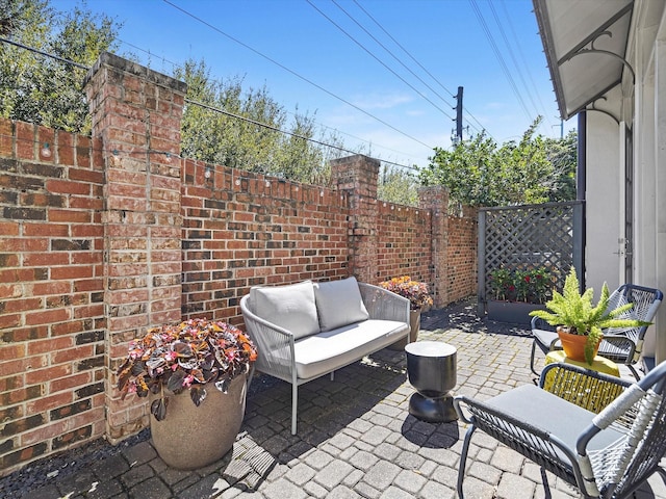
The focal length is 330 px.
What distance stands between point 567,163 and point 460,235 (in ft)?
42.8

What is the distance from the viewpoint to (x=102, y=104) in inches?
84.9

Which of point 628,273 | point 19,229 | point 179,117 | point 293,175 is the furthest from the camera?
point 293,175

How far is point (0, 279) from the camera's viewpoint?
5.98 feet

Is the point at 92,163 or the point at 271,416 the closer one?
the point at 92,163

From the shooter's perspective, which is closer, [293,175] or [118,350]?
[118,350]

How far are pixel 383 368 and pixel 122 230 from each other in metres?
2.73

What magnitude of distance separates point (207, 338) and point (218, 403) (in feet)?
1.27

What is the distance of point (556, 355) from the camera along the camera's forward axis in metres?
2.66

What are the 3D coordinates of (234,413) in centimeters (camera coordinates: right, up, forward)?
(-61, -102, 208)

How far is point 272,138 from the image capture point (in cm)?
657

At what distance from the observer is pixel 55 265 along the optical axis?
2.01 metres

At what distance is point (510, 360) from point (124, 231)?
3950 millimetres

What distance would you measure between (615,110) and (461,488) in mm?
5894

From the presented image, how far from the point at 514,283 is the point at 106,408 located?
5619 millimetres

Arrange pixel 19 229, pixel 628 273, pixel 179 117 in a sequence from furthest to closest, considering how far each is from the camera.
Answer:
pixel 628 273
pixel 179 117
pixel 19 229

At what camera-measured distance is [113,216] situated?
2.12 m

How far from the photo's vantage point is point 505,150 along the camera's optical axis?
7594mm

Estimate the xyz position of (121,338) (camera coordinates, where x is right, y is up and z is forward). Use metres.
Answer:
(-1.37, -0.58, 2.16)

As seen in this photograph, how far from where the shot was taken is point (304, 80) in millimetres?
7152

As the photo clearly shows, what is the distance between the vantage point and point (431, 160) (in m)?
8.32

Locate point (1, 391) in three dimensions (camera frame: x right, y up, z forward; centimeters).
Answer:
(-183, -78, 184)

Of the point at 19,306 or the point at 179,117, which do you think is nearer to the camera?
the point at 19,306
